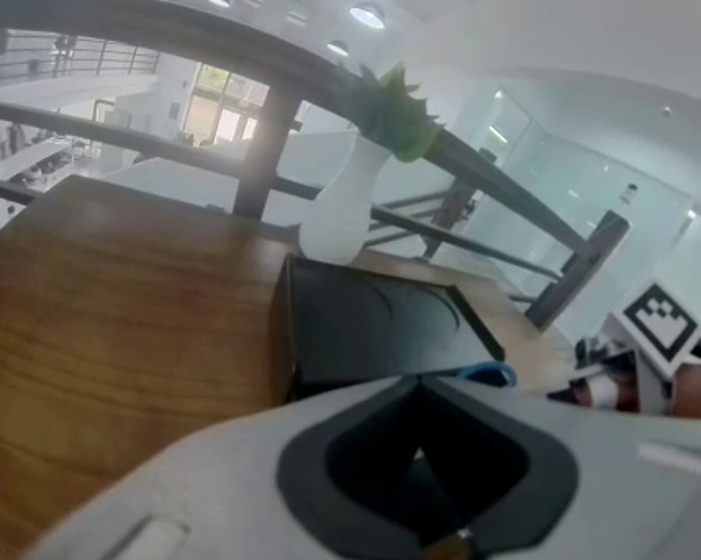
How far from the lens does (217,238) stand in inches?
14.07

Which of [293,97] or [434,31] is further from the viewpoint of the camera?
[434,31]

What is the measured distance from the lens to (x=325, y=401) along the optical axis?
89 millimetres

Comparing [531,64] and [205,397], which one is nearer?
[205,397]

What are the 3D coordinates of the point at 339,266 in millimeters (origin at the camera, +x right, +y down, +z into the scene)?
(-12, -16, 286)

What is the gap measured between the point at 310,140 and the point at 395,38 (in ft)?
17.039

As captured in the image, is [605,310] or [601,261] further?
[605,310]

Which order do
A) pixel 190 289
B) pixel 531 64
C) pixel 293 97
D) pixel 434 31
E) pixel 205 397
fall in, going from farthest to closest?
pixel 434 31, pixel 531 64, pixel 293 97, pixel 190 289, pixel 205 397

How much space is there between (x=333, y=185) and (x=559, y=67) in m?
2.397

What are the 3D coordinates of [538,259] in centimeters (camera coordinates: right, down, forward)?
(285.0, -28.3, 311.1)

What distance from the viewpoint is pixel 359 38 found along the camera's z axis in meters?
4.367

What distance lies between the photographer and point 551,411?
0.199 feet

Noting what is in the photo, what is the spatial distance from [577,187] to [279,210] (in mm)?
3983

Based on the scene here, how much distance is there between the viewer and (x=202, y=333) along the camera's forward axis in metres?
0.242

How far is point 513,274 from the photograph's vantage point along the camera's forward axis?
3.520 meters

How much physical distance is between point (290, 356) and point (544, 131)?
4943mm

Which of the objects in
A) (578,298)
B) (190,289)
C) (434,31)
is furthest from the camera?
(434,31)

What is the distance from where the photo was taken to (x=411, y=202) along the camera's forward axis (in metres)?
2.269

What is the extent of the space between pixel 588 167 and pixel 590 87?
6.762 feet

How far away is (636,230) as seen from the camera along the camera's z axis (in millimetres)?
1787

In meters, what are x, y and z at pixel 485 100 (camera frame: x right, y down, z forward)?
(1.788, -2.559, 2.635)

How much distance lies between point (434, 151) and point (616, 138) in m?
4.051

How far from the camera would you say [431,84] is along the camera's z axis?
3.254 metres
